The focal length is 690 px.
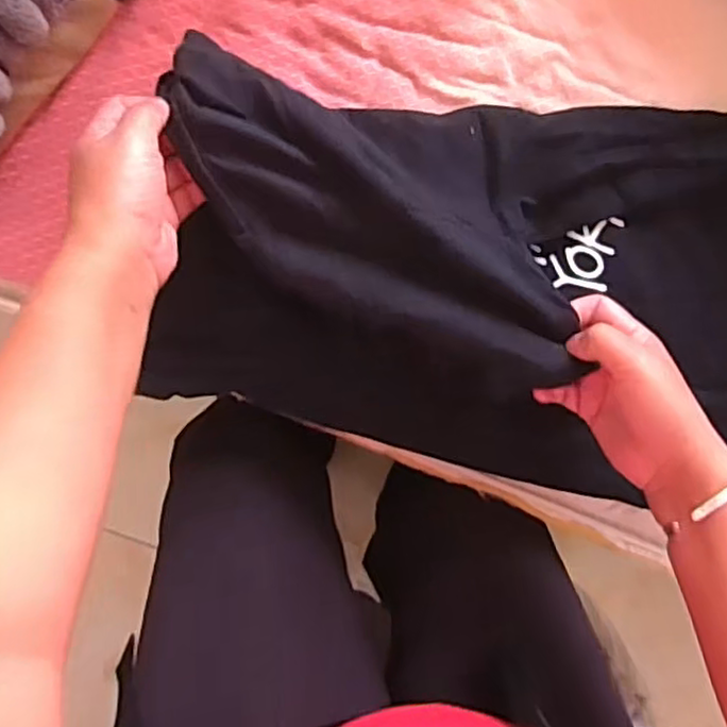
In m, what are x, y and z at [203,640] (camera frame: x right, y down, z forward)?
(-0.099, 0.172, 0.490)

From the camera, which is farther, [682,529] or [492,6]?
[492,6]

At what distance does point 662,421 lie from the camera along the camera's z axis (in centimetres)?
39.9

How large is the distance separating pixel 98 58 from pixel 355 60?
0.610ft

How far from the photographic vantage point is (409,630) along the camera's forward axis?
24.53 inches

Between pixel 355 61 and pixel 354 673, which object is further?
pixel 354 673

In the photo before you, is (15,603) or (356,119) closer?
(15,603)

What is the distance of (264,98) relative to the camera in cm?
42.6

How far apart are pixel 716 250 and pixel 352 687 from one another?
0.436 m

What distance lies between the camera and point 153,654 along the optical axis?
510 mm

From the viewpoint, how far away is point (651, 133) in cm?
47.6

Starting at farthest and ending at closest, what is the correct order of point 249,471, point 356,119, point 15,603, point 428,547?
point 428,547
point 249,471
point 356,119
point 15,603

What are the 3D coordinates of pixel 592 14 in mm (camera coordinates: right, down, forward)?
(178, -272, 489)

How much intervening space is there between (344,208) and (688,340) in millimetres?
302

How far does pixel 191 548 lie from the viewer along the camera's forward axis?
52.9 centimetres

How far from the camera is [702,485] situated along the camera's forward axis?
0.396 metres

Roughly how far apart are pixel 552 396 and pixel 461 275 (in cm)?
11.7

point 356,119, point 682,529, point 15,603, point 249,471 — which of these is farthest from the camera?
point 249,471

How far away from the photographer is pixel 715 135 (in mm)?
480

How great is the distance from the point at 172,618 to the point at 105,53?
39.7cm

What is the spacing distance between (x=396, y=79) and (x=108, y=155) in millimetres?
231

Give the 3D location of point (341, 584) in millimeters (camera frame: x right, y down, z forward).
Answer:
(-13, 170, 588)

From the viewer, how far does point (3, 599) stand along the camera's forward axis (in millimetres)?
304
